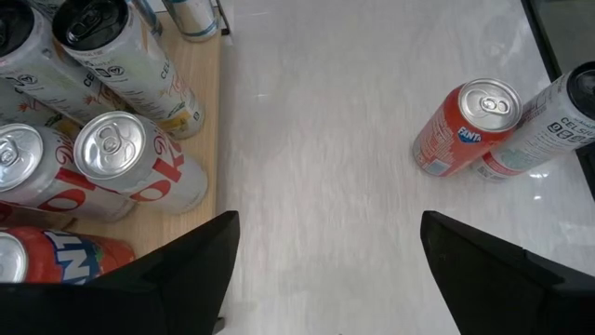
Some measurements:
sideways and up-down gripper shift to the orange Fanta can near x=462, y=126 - right 13 centimetres; up 0 centimetres
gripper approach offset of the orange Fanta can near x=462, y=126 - 17 centimetres
